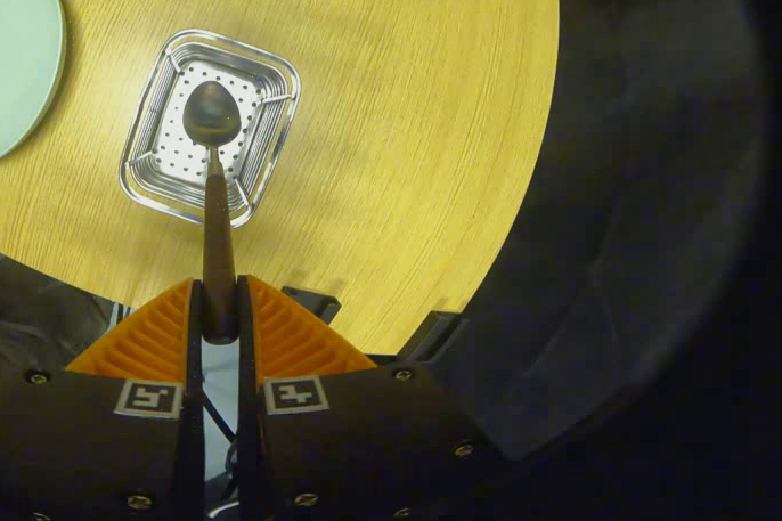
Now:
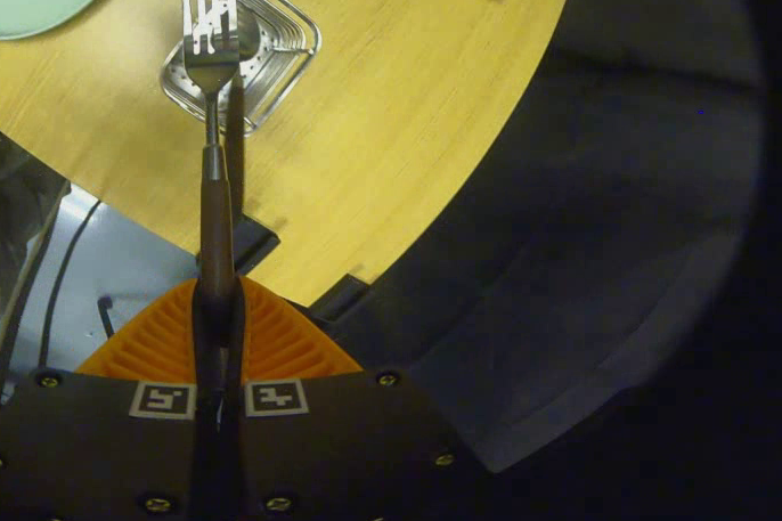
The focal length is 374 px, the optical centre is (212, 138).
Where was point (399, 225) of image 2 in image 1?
[478, 246]
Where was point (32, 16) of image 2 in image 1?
[0, 135]
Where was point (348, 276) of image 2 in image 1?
[433, 313]
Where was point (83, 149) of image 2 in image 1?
[95, 262]
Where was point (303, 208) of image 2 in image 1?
[358, 262]
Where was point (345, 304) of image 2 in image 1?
[437, 342]
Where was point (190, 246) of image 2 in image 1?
hidden
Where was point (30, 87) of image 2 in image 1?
[24, 207]
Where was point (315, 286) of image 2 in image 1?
[397, 335]
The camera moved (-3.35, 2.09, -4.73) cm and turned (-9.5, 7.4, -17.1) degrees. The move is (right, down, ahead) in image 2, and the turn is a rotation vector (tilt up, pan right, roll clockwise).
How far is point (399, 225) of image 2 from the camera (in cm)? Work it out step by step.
In image 1: (478, 246)
Lens distortion: too large to triangulate
Estimated depth ≈ 37.1 cm
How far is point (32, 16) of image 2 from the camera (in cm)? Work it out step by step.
In image 1: (0, 135)
Lens distortion: too large to triangulate
Estimated depth ≈ 29.0 cm
